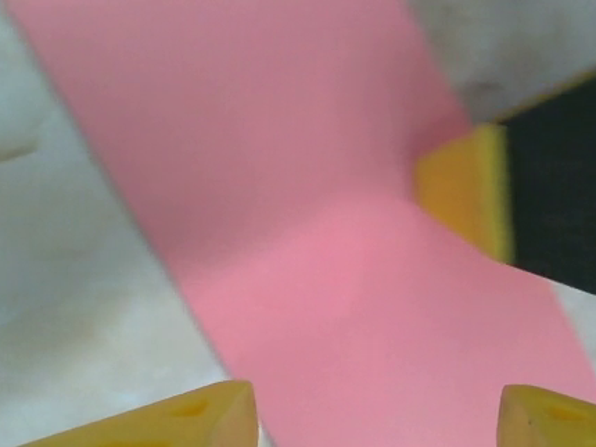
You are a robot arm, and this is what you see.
Prompt: How far must I push the gripper forward so the fingertips line up with the pink paper at (x=228, y=42)?
Response: about 3.4 inches

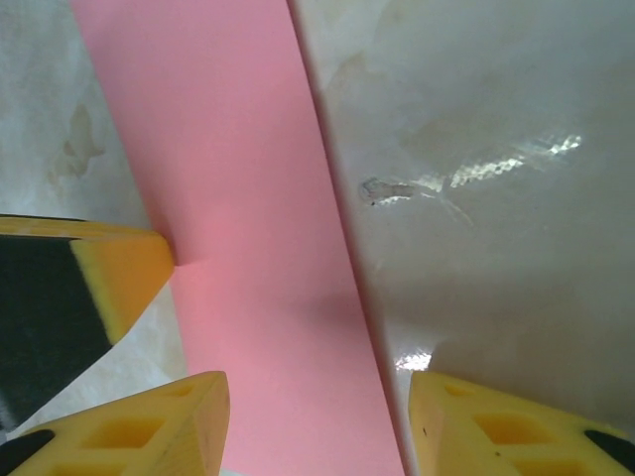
Prompt: How far must I push the gripper forward so the fingertips line up with the pink paper at (x=203, y=78)?
Response: about 2.5 inches

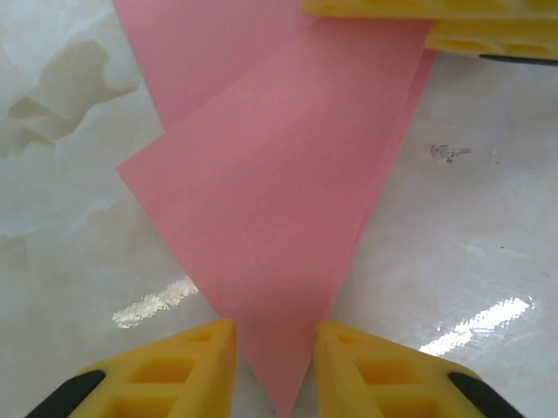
Prompt: How far must I push the gripper forward so the fingertips line up with the pink paper at (x=258, y=189)?
Response: about 1.2 inches

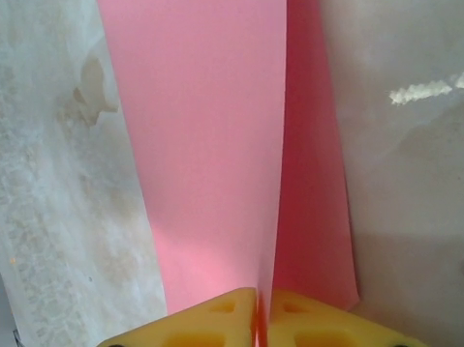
Prompt: How far must I push the gripper forward so the fingertips line up with the paper at (x=210, y=45)?
Response: about 1.5 inches

